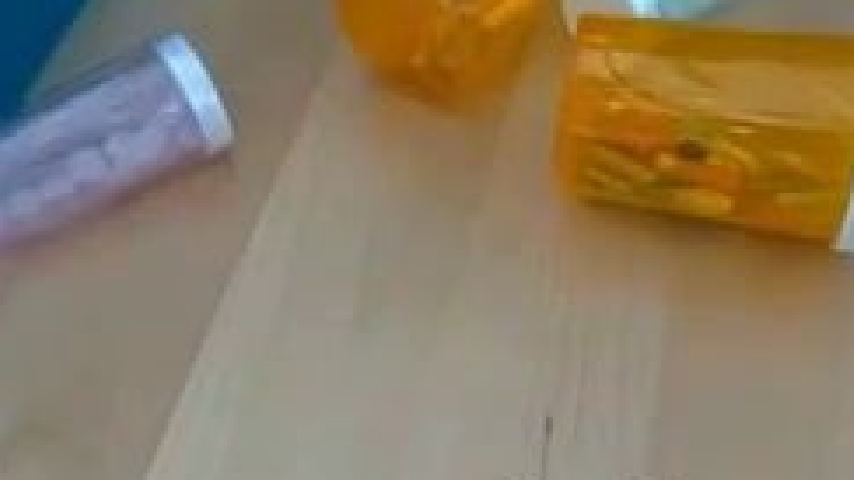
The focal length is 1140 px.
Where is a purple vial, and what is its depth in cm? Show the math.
Position in the image: (85, 138)
Edges: (53, 95), (106, 202)
Apparent size = √((106 - 53)² + (202 - 95)²) = 119 px
Physical size ≈ 2.5 cm
Depth = focal length × physical size / apparent size = 1140 × 2.5 / 119 = 23.9 cm
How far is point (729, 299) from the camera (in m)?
0.24
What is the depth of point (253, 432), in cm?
22.4
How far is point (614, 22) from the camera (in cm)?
24.6
